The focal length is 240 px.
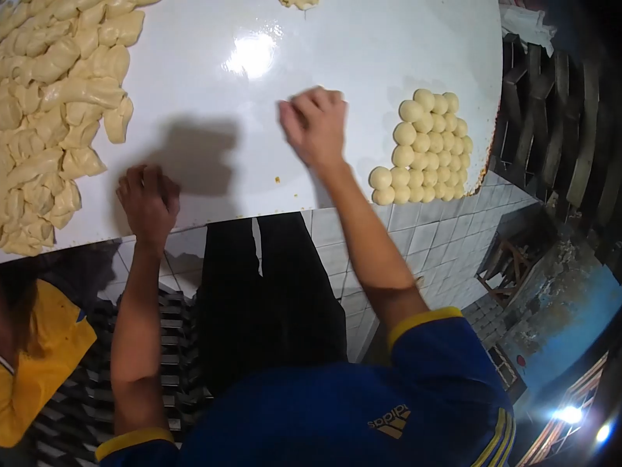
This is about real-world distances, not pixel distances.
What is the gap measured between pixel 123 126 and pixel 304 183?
0.33 meters

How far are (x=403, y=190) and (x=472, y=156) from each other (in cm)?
30.1

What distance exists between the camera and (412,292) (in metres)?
0.34

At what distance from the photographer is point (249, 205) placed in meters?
0.43

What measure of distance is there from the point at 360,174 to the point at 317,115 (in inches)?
7.01

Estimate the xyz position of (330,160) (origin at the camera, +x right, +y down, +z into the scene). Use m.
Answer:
(0.032, -0.111, 0.360)

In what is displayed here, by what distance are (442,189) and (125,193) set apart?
0.68 m

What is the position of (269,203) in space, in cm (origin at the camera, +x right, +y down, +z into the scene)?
(-7.6, -5.6, 44.2)

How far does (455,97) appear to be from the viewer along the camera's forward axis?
414mm

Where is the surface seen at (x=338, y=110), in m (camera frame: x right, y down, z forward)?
(0.047, -0.193, 0.345)

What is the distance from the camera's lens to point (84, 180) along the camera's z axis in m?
0.28

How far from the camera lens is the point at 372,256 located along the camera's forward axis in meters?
0.37

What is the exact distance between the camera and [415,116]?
1.362ft

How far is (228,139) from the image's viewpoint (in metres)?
0.35

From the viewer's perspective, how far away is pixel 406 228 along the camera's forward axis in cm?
179.8

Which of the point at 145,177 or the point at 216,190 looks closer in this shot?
the point at 145,177

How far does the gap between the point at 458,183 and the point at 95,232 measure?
2.788ft

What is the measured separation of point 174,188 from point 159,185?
0.094ft

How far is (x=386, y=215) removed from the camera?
168.5cm
